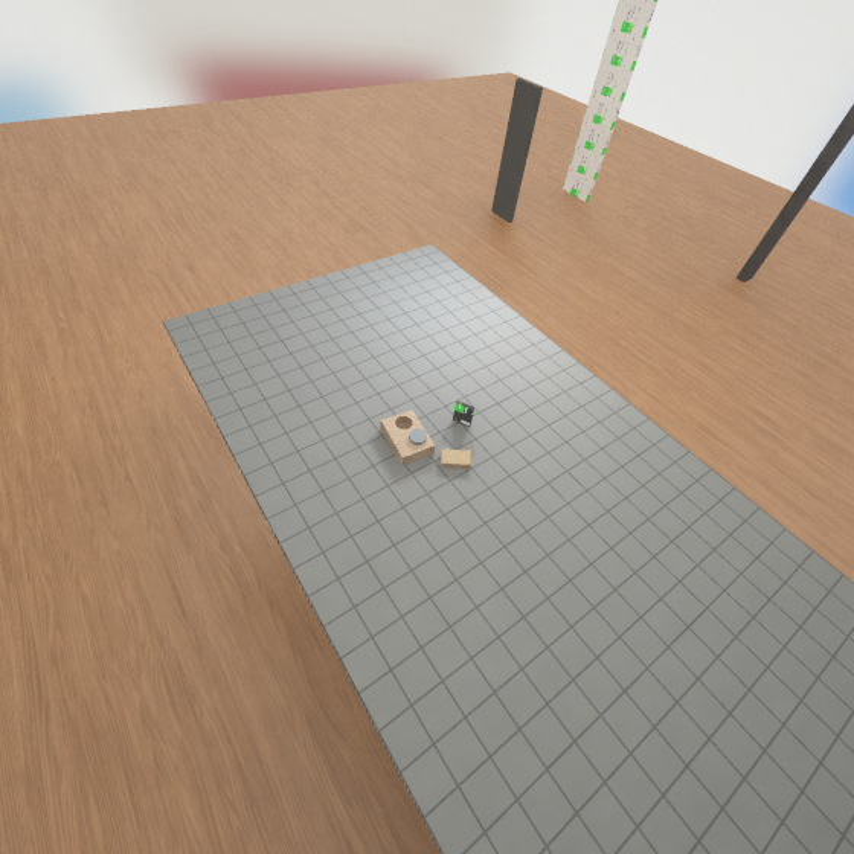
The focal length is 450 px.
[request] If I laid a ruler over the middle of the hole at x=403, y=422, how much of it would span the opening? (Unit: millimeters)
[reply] 37
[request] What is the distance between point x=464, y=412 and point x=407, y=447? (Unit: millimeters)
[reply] 151
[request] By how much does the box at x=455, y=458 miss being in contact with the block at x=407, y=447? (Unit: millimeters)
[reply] 14
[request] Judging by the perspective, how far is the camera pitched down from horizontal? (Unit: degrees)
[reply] 50
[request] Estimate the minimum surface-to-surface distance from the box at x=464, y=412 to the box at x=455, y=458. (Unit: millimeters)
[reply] 77
